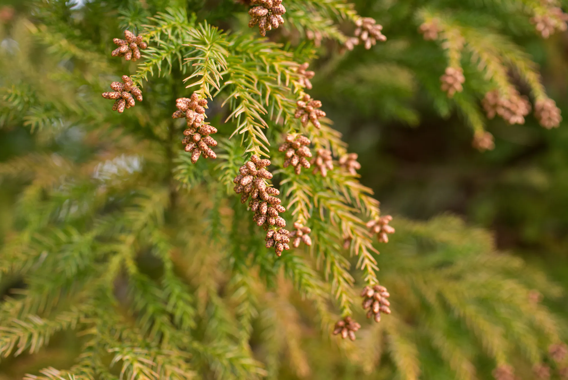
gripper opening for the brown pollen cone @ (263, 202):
1.6 cm
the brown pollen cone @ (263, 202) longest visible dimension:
4.7 cm
